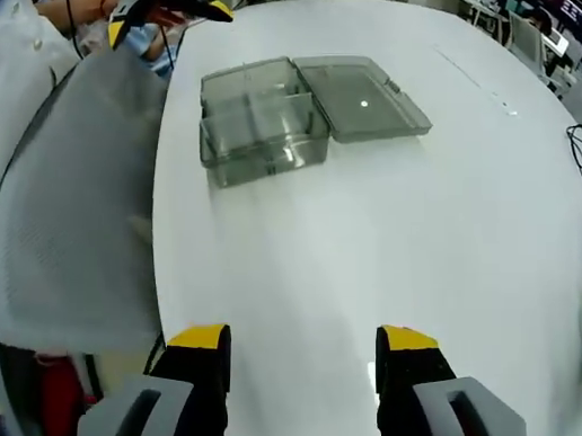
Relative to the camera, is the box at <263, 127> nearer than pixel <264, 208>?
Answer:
No.
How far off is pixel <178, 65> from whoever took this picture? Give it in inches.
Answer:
~14.8in.
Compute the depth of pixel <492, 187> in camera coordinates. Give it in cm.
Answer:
~20.5cm.
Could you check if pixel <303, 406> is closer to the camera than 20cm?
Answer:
Yes.
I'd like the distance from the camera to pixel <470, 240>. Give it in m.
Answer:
~0.183m.
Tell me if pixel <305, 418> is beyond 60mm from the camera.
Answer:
Yes.
